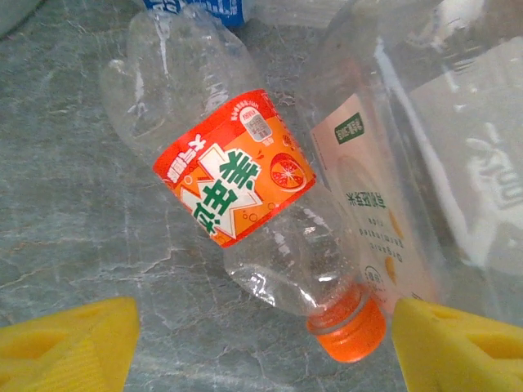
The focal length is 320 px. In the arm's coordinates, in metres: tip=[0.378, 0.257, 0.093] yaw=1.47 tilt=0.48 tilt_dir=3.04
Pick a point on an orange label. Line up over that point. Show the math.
Orange label: at (233, 167)
Going straight down, the gripper lands at: (265, 287)
Error right in the picture ≈ -0.012 m
Error up in the picture ≈ 0.045 m
Picture right, in the arm's axes = (cos(yaw), sin(yaw)) = (cos(1.47), sin(1.47)) = (0.101, 0.995)
Picture up, in the arm's axes = (-sin(yaw), cos(yaw)) = (-0.995, 0.101)
Move = error right × picture right + error up × picture up = -0.012 × (0.101, 0.995) + 0.045 × (-0.995, 0.101) = (-0.046, -0.007) m
Target = tip + move = (0.378, 0.257) + (-0.046, -0.007) = (0.332, 0.250) m
Length of the move = √((-0.046)² + (-0.007)²) = 0.047 m
Lined up before the move (within 0.02 m)? 0.047 ≥ 0.02, so no
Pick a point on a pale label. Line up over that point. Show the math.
Pale label: at (367, 196)
Going straight down, the gripper lands at: (265, 287)
Error right in the picture ≈ 0.037 m
Error up in the picture ≈ 0.035 m
Picture right, in the arm's axes = (cos(yaw), sin(yaw)) = (cos(1.47), sin(1.47)) = (0.101, 0.995)
Picture up, in the arm's axes = (-sin(yaw), cos(yaw)) = (-0.995, 0.101)
Move = error right × picture right + error up × picture up = 0.037 × (0.101, 0.995) + 0.035 × (-0.995, 0.101) = (-0.031, 0.040) m
Target = tip + move = (0.378, 0.257) + (-0.031, 0.040) = (0.347, 0.297) m
Length of the move = √((-0.031)² + 0.040²) = 0.051 m
Lined up before the move (within 0.02 m)? 0.051 ≥ 0.02, so no
